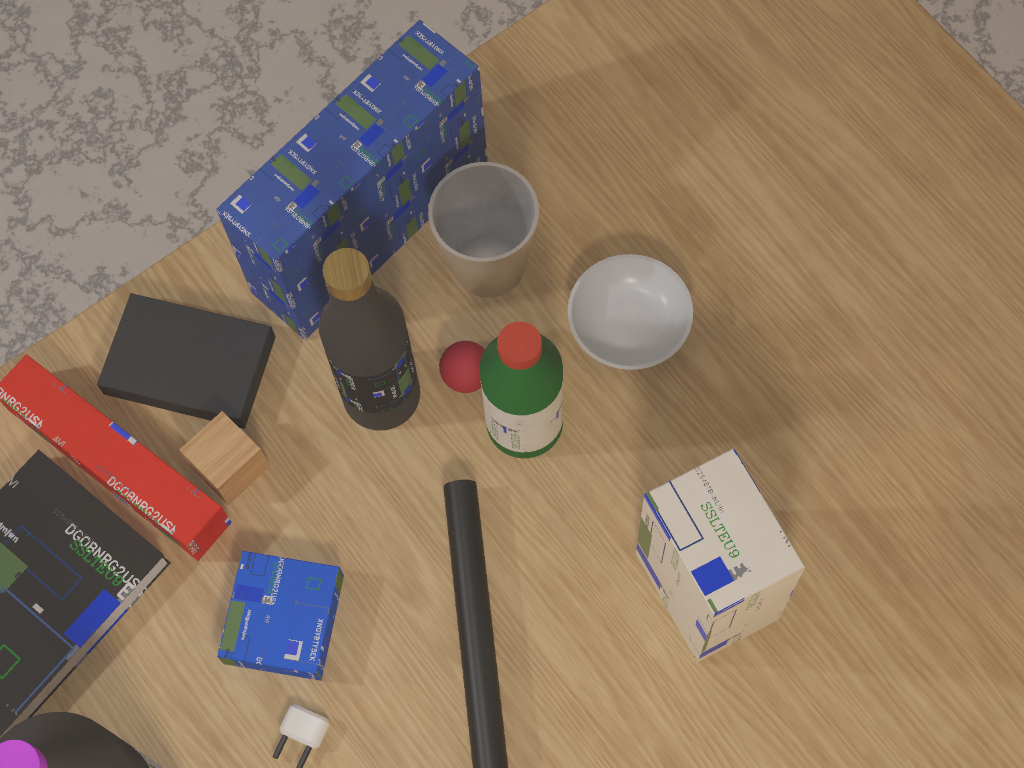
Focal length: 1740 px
The cup at 485,226 appears at a camera distance of 1.37 metres.
The distance separating the box at 186,360 and the cup at 485,226 is roughly 0.25 metres.
The box at 186,360 is at a depth of 1.33 metres.
Measured from the camera, the spot at pixel 452,85 is 1.26 metres away.
Of the spot at pixel 407,236 and the spot at pixel 186,227, the one in front from the camera's view is the spot at pixel 407,236.
The distance from the spot at pixel 863,759 to the spot at pixel 397,109 is 0.57 metres.
From the viewpoint of this photo, the spot at pixel 863,759 is 1.23 metres away.
